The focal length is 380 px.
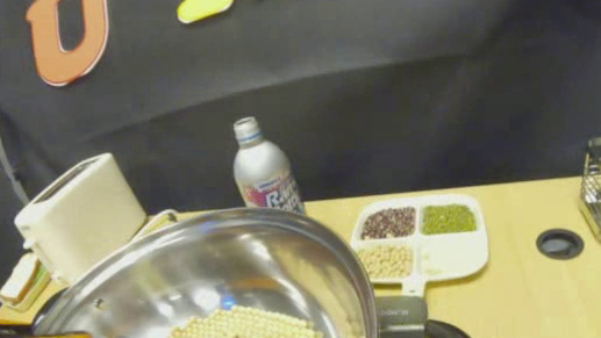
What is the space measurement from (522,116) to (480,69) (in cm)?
11.5

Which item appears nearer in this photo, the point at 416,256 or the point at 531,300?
the point at 531,300

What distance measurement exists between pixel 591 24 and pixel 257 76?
564 millimetres

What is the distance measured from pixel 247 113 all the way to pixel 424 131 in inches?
12.64

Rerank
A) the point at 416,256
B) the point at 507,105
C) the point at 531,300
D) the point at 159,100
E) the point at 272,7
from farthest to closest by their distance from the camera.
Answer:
the point at 159,100 > the point at 272,7 > the point at 507,105 > the point at 416,256 > the point at 531,300

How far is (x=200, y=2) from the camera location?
2.042 ft

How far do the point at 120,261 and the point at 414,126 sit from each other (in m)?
0.495

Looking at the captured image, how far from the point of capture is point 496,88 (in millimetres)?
522

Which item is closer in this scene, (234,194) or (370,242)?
(370,242)

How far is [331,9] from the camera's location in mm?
560

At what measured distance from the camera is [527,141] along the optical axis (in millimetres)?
538

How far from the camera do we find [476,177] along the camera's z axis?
1.968ft

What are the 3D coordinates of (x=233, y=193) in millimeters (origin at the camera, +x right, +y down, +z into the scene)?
(-142, 54, 768)

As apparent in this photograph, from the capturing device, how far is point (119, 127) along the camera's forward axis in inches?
30.16

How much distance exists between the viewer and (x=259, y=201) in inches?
16.66

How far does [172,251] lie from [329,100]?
0.423 m

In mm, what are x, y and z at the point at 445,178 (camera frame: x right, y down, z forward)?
(254, 17, 621)

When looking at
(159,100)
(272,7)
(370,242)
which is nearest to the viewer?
(370,242)

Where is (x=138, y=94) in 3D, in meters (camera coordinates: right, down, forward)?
(-0.350, -0.178, 0.724)

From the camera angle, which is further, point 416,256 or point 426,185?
point 426,185

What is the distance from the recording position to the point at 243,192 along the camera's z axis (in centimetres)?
43.1

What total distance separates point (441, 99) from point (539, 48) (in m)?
0.189

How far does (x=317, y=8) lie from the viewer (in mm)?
567
